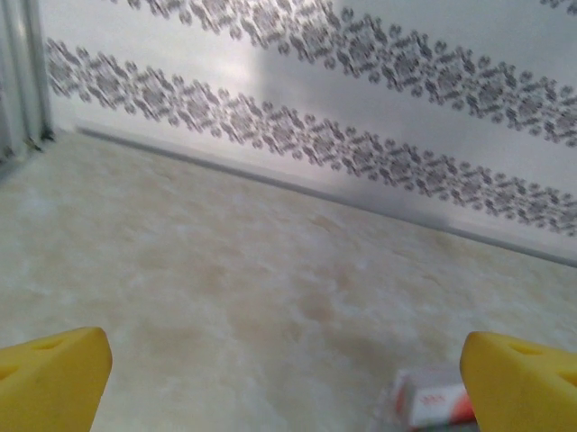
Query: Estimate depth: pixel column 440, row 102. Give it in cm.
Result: Depth: 46.3 centimeters.
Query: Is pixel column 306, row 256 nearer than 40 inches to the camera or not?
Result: yep
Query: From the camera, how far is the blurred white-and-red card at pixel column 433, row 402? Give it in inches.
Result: The depth is 9.4 inches.
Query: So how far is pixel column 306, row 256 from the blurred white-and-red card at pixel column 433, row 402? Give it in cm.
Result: Approximately 21.2 centimeters.
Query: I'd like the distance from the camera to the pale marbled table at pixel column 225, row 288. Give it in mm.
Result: It's 353 millimeters away.
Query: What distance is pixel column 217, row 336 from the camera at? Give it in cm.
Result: I'd say 31.2 centimeters.
